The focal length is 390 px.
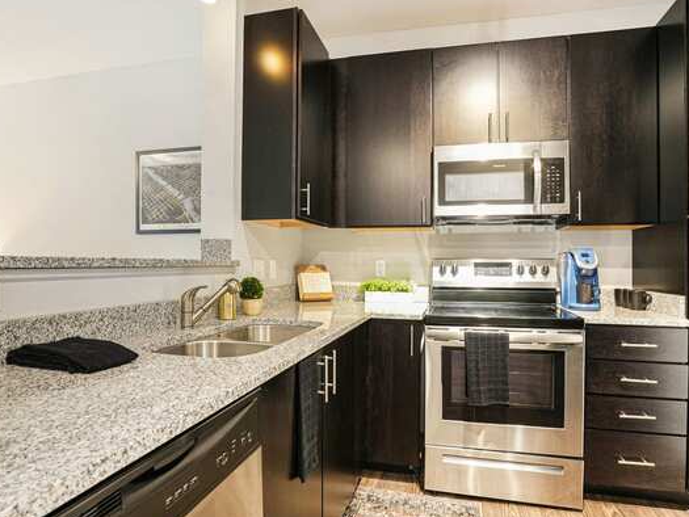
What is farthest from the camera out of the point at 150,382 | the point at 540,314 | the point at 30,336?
the point at 540,314

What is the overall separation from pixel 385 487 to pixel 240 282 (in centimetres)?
133

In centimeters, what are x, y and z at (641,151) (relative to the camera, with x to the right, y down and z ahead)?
(164, -59, 207)

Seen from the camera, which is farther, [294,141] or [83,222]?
[83,222]

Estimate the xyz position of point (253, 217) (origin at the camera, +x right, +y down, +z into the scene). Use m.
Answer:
(-0.48, -0.22, 2.15)

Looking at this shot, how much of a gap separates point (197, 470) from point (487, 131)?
7.18ft

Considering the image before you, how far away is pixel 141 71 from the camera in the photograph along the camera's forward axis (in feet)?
9.14

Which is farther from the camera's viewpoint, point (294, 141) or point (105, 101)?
point (105, 101)

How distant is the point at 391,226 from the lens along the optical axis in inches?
95.7

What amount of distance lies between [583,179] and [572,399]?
3.94 ft

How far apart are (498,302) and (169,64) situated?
2.66m

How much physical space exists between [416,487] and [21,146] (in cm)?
344

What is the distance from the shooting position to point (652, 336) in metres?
1.78

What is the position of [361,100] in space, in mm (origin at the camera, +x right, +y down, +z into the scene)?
(114, -993, 2470)

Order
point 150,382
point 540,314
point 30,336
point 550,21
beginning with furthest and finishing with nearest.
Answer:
point 550,21 > point 540,314 > point 30,336 > point 150,382

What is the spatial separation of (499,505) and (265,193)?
198 cm

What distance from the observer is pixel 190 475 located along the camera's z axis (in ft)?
2.48

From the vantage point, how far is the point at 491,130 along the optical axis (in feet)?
7.36

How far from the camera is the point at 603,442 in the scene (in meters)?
1.83

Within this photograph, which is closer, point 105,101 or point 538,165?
point 538,165

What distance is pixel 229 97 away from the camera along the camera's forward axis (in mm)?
2130

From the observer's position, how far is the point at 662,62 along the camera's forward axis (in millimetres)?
2000

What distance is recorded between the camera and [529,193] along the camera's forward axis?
214 cm
